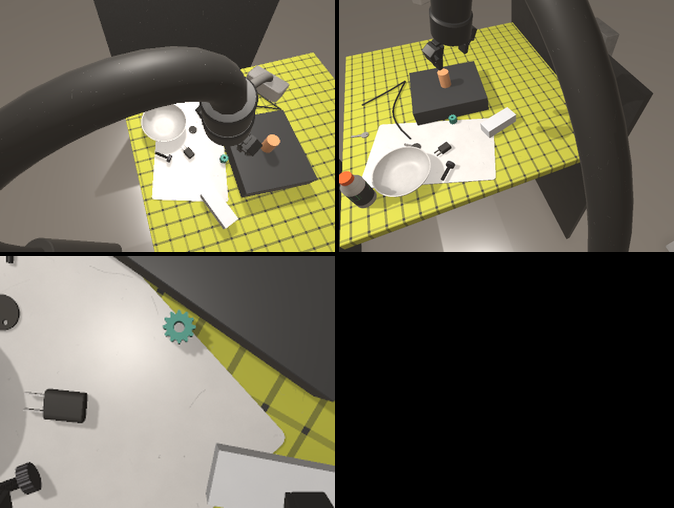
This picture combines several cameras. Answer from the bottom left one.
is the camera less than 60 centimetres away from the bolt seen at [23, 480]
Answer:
yes
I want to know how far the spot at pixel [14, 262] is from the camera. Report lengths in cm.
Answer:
Looks like 38.1 centimetres.
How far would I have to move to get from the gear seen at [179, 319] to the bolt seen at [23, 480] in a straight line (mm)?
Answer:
The distance is about 171 millimetres.
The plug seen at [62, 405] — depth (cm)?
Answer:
Looks like 36.9 centimetres.
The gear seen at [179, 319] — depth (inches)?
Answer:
About 14.1 inches.
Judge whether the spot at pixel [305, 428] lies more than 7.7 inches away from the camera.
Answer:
yes
